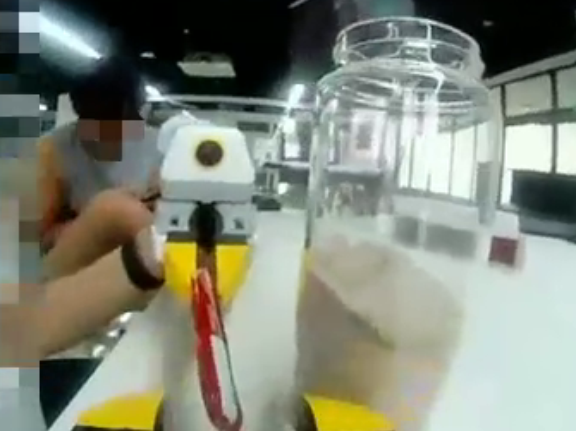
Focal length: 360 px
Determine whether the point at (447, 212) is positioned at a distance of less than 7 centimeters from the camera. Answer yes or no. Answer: No
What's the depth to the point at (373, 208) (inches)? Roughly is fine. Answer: 5
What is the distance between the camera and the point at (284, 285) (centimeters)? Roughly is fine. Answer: 37
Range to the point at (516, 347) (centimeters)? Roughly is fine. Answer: 25
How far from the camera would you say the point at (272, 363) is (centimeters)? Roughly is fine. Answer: 21
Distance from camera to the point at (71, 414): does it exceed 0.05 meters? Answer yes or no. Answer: Yes
